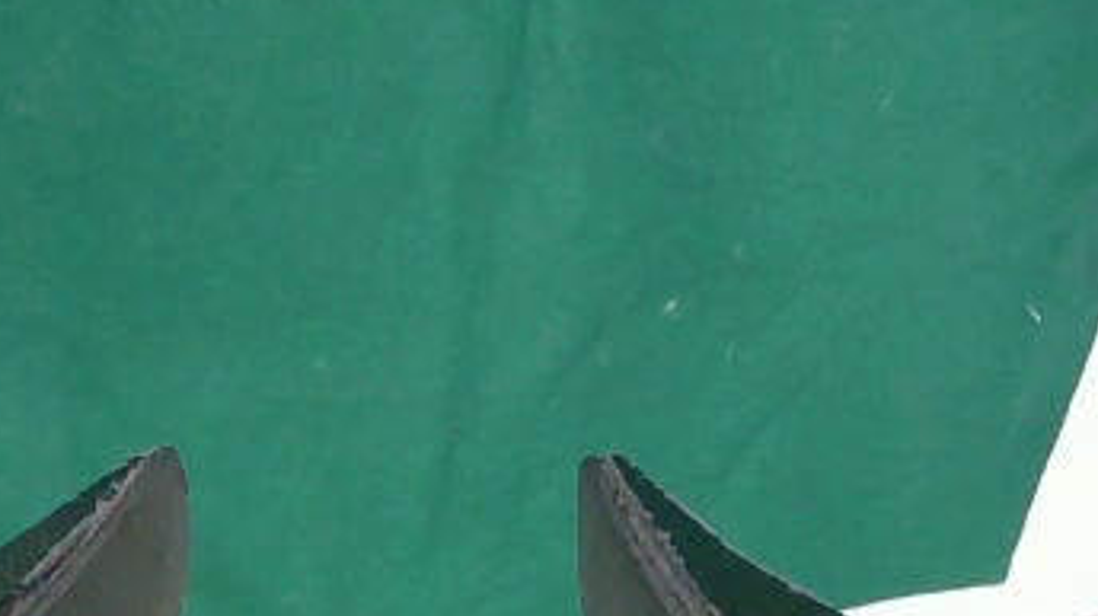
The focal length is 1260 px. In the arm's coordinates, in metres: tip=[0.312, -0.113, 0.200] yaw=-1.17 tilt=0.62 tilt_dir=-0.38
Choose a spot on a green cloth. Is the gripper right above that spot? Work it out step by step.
Green cloth: at (352, 36)
Going straight down, the gripper lands at: (74, 93)
Gap right in the image: about 0.072 m
Gap up in the image: about 0.005 m
Image right, in the arm's axes = (cos(yaw), sin(yaw)) = (cos(-1.17), sin(-1.17)) = (0.390, -0.921)
Image up, in the arm's axes = (-sin(yaw), cos(yaw)) = (0.921, 0.390)
Move = gap right * image right + gap up * image up = 0.072 * (0.390, -0.921) + 0.005 * (0.921, 0.390) = (0.033, -0.064) m
Goal = tip + move = (0.312, -0.113) + (0.033, -0.064) = (0.345, -0.177) m
Distance to move = sqrt(0.033^2 + (-0.064)^2) = 0.072 m
Lined up (within 0.02 m)? 0.072 >= 0.02, so no
